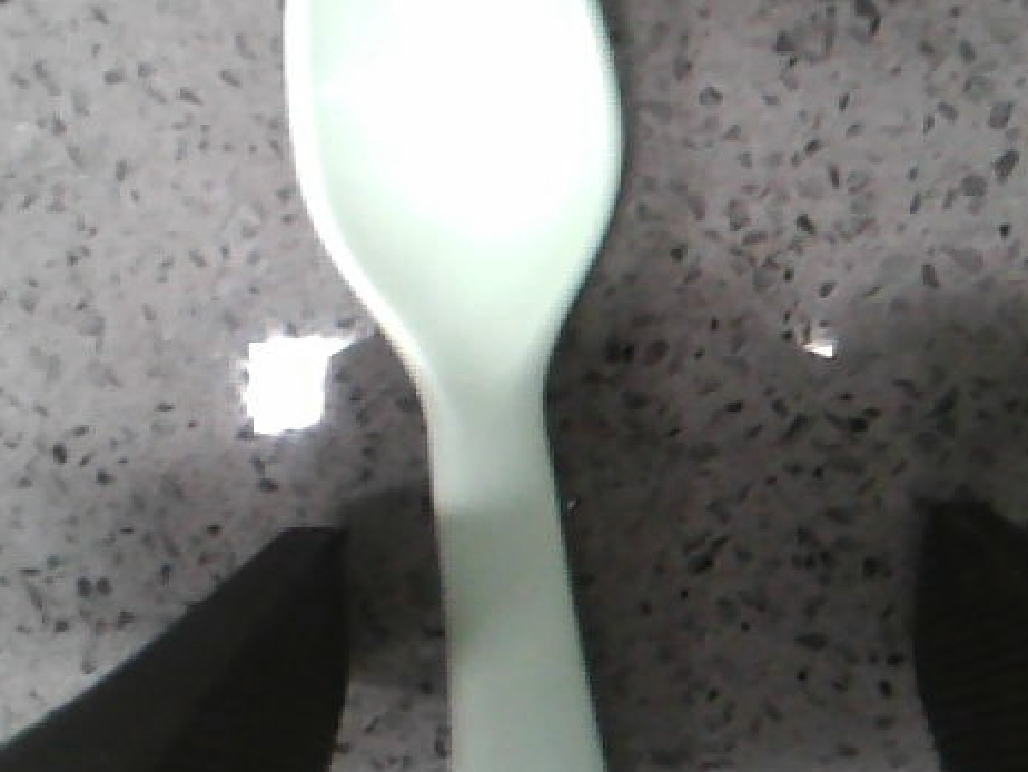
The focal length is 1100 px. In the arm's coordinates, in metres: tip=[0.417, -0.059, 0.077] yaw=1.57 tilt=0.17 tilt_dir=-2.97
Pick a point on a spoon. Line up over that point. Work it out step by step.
Spoon: pixel (452, 83)
Where the gripper would land: (631, 560)
Gap right in the picture ≈ -0.018 m
Gap up in the picture ≈ 0.053 m
Picture right, in the arm's axes = (cos(yaw), sin(yaw)) = (cos(1.57), sin(1.57)) = (0.001, 1.000)
Picture up, in the arm's axes = (-sin(yaw), cos(yaw)) = (-1.000, 0.001)
Move = gap right × picture right + gap up × picture up = -0.018 × (0.001, 1.000) + 0.053 × (-1.000, 0.001) = (-0.053, -0.018) m
Goal = tip + move = (0.417, -0.059) + (-0.053, -0.018) = (0.364, -0.077) m
Distance to move = √((-0.053)² + (-0.018)²) = 0.056 m
Lined up before the move (within 0.02 m)? 0.056 ≥ 0.02, so no
